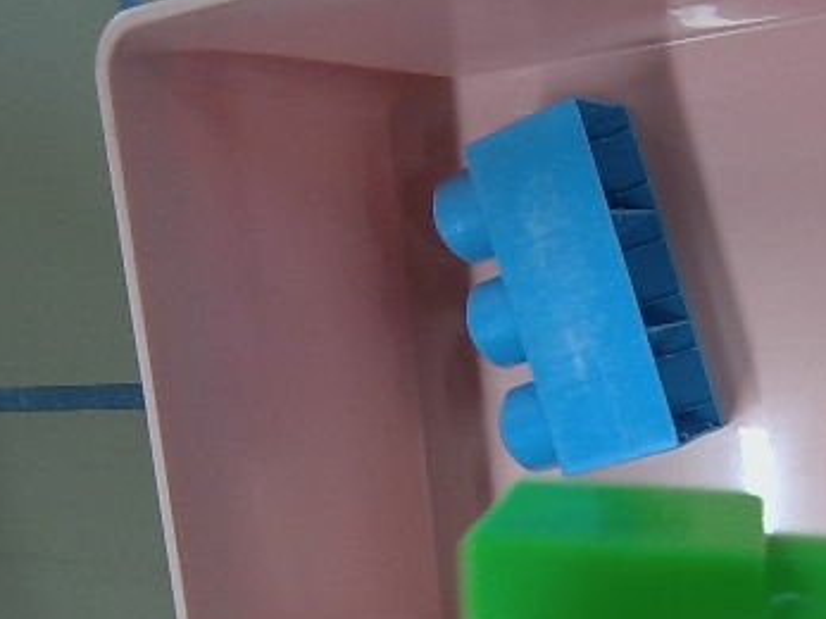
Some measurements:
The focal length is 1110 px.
Suppose a camera move to centre the blue block near (553, 198) is too large. Which side of centre will the blue block near (553, 198) end up on, right or left?
[A] left
[B] right
Answer: A
If the blue block near (553, 198) were shoved to the right across the picture, would it head toward the edge or the middle?
[A] the edge
[B] the middle
Answer: A
